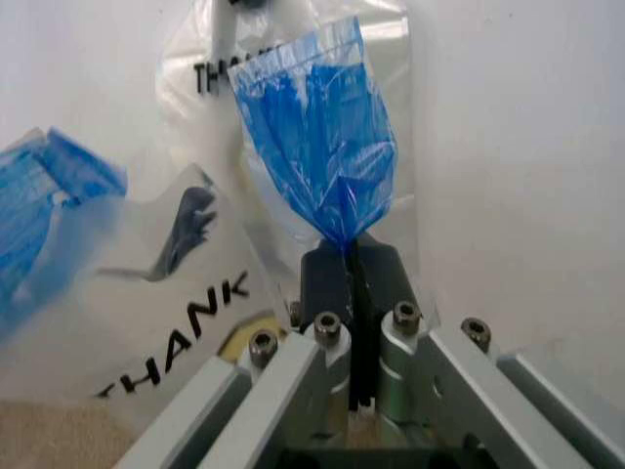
distance camera to the spot at pixel (606, 370) (centimeters) ... 42
Distance (the spot at pixel (452, 110), the spot at pixel (473, 32)) (centimeters) ... 6
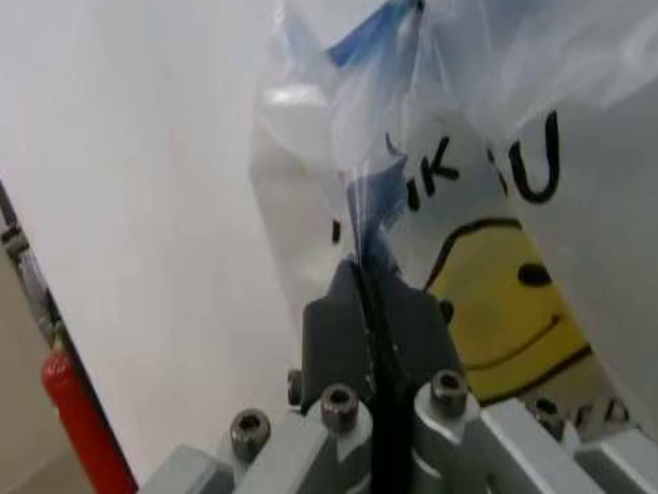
distance camera to the spot at pixel (525, 29) (centimeters) ... 25
Distance (the spot at pixel (643, 102), the spot at pixel (527, 143)) (centimeters) ... 6
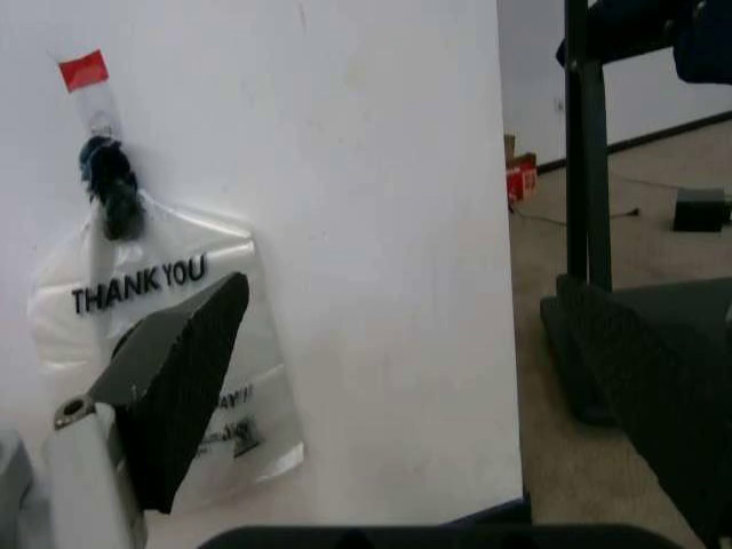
distance camera to the spot at pixel (328, 70) (centimeters) ... 48
Distance (the spot at pixel (340, 49), the spot at pixel (710, 204)) (centimeters) ... 173
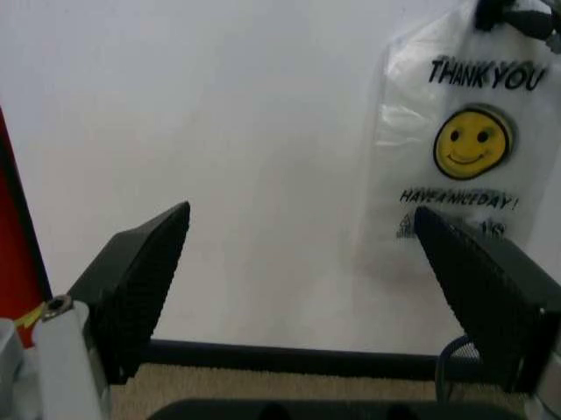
distance camera to the spot at pixel (327, 285) (centimeters) ... 57
Distance (the spot at pixel (287, 248), the spot at pixel (393, 31)) (centimeters) ... 33
